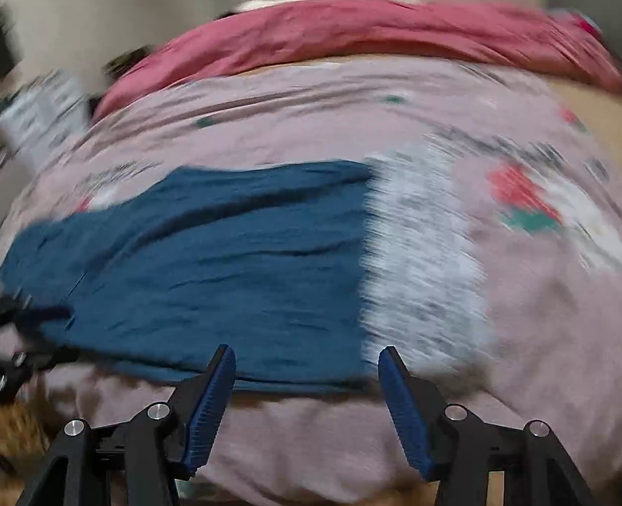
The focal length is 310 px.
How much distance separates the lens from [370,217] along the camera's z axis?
0.23 meters

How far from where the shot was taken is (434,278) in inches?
6.95

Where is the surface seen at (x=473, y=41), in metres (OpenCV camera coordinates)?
(0.418, -0.556, 0.556)

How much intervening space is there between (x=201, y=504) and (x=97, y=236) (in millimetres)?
295

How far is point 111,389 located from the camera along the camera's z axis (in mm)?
176

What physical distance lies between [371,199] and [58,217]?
511 mm

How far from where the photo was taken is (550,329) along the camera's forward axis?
0.14 meters

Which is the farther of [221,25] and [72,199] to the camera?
[221,25]

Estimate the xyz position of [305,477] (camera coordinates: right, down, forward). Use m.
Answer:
(-0.003, 0.125, 0.136)

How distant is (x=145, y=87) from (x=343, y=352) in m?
1.00

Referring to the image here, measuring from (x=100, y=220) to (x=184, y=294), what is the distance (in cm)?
20.1

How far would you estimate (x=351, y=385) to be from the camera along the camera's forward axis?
0.492 feet

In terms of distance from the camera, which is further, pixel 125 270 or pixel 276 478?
pixel 125 270

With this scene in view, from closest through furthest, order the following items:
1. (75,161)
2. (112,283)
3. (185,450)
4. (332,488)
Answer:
1. (185,450)
2. (332,488)
3. (112,283)
4. (75,161)

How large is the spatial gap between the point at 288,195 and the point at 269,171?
0.191ft

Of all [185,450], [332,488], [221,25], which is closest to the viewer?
[185,450]

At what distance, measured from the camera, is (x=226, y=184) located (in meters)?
0.30

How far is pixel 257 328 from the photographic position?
0.18m

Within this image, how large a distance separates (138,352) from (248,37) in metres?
0.87

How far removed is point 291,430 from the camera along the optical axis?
0.15 m

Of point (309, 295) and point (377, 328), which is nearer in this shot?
point (377, 328)

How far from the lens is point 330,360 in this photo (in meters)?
0.16

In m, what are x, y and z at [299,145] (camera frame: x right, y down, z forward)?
(-0.014, -0.129, 0.348)
